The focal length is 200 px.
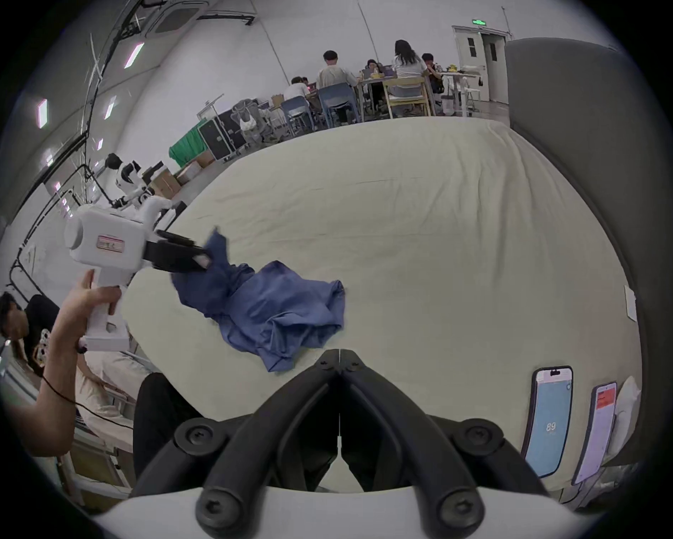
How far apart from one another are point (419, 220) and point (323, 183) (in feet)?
1.150

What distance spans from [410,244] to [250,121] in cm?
380.6

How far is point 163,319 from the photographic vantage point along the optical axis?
45.3cm

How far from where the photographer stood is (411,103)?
194.9cm

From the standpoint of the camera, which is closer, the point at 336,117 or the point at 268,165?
the point at 268,165

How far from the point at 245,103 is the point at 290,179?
3.368 metres

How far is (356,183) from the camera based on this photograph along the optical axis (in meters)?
0.551

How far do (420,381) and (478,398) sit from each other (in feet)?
0.271

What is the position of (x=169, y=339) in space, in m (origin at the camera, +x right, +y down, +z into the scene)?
(-0.443, 0.184, 0.396)

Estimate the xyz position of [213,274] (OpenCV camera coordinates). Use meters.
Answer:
(-0.200, 0.009, 0.293)

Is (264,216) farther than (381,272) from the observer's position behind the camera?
Yes

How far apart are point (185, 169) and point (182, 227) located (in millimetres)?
7292

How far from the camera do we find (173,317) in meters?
0.441

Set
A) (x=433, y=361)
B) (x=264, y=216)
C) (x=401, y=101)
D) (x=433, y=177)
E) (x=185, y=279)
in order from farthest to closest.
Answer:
1. (x=401, y=101)
2. (x=264, y=216)
3. (x=433, y=177)
4. (x=185, y=279)
5. (x=433, y=361)

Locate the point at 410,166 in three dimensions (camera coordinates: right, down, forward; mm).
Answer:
(223, -311, 534)

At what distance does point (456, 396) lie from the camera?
191mm

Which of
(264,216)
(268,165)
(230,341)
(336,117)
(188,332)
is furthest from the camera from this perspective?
(336,117)

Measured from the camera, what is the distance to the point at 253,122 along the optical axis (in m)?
2.740

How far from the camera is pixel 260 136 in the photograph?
10.250 feet

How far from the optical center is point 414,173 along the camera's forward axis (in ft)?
1.661

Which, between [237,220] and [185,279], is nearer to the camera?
[185,279]

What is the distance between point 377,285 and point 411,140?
0.673 m

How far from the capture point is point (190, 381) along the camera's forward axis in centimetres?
30.4
